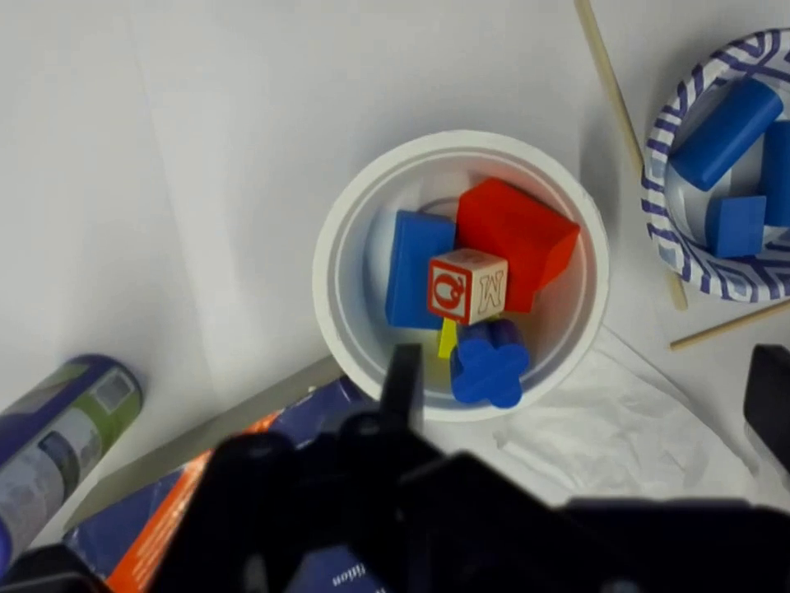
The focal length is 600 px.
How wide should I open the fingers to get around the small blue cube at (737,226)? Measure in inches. 1.3 inches
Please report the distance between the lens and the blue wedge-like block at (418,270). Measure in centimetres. 34.1 centimetres
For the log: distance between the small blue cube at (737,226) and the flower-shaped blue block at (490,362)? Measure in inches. 7.3 inches
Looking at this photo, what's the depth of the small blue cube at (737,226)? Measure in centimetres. 37.4 centimetres
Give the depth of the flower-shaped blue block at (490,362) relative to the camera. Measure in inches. 12.2 inches
